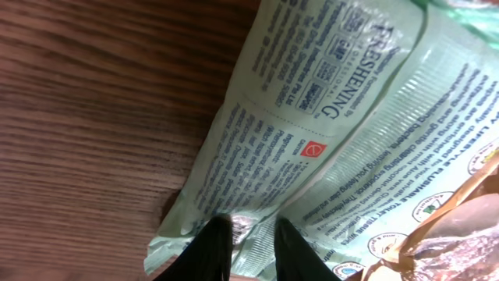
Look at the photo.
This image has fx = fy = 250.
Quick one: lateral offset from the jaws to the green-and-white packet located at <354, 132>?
3.0 cm right.
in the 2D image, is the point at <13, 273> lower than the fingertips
Yes.
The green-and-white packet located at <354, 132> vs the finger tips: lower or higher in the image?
Higher.
